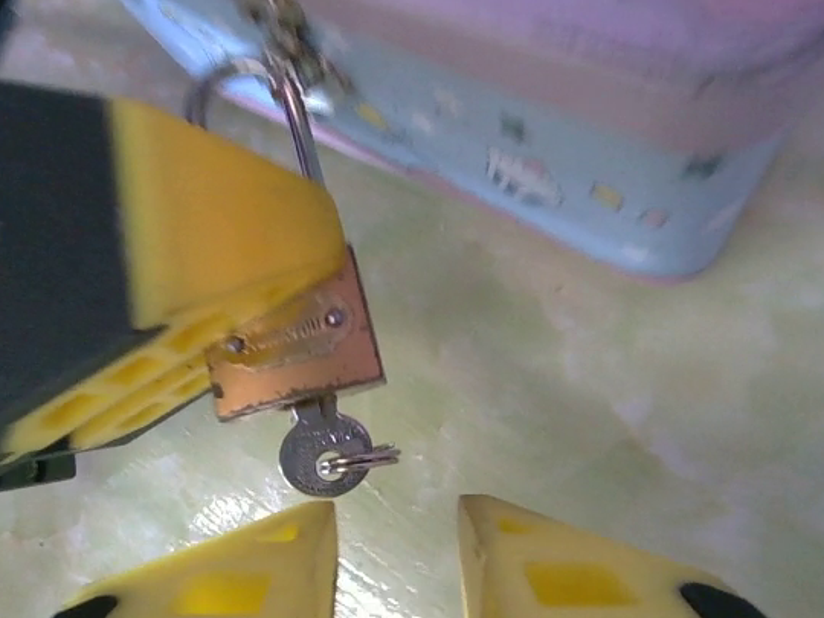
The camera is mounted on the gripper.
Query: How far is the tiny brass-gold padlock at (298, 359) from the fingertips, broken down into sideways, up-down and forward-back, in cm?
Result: 1.7 centimetres to the left / 1.9 centimetres up / 1.9 centimetres forward
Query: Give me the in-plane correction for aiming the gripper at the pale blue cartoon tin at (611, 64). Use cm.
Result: 2.5 centimetres to the right / 6.7 centimetres up
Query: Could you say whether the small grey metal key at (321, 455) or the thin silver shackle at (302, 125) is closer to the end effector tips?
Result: the small grey metal key
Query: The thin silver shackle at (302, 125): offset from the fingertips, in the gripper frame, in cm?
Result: 1.8 centimetres to the left / 5.3 centimetres up / 5.1 centimetres forward
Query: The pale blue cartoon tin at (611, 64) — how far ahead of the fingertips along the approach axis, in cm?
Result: about 0.7 centimetres
